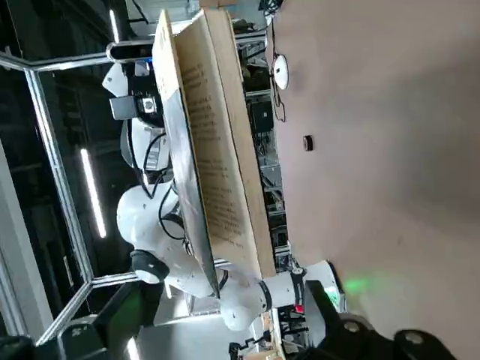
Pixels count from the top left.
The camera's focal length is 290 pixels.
* **the book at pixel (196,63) offset left or right of the jaws:** Left 2.6 cm
* **the book approach depth from the fingertips:** 8.5 cm
